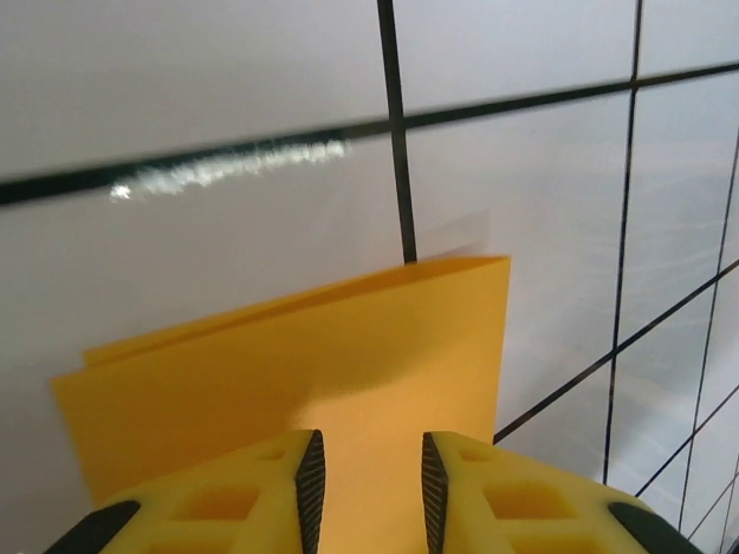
Could you estimate how far the point at (460,471) is from the camera, in millimeters? Leave out the unit.
71
which of the point at (491,167) and the point at (86,66) does the camera see from farther away
point at (491,167)
Distance between the point at (86,66) and the point at (460,471) please
In millimeters, please. Leave out the unit.
81
Of the point at (505,100) and the point at (251,266), which is a longer way from the camera?
point at (505,100)
How far back from the lens is the point at (485,181), in millimeters? Leave out the unit.
120
